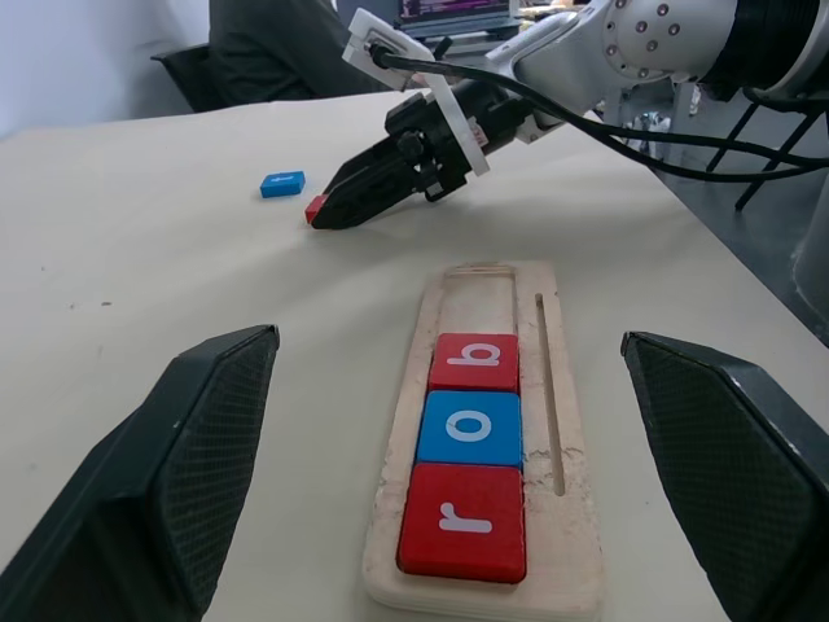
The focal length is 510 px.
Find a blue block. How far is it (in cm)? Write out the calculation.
Position in the image: (470, 426)
Edges: (423, 424), (521, 431)
Span in pixels = sqrt((521 - 423)^2 + (431 - 424)^2) = 98 px
Actual span: about 2.9 cm
Distance from the camera = focal length * actual span / span in pixels = 510 * 2.9 / 98 = 15.1 cm
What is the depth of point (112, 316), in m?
0.254
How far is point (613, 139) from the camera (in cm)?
27.9
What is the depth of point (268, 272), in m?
0.276
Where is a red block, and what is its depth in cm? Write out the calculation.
Position in the image: (464, 511)
Edges: (405, 519), (524, 526)
Span in pixels = sqrt((524 - 405)^2 + (526 - 519)^2) = 119 px
Actual span: about 2.9 cm
Distance from the camera = focal length * actual span / span in pixels = 510 * 2.9 / 119 = 12.4 cm
